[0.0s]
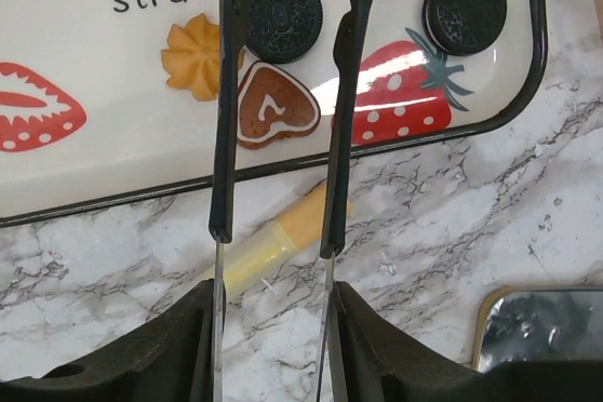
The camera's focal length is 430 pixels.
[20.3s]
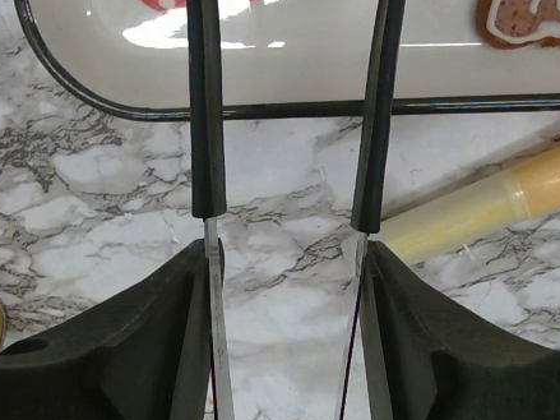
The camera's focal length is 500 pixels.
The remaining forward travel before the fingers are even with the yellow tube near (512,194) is 0.05 m.
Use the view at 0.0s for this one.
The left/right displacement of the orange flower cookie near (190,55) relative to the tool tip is 0.05 m to the left.
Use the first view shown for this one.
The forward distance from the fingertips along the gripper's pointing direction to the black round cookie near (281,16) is 0.15 m.
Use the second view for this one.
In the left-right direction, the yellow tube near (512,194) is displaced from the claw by 0.09 m to the right.
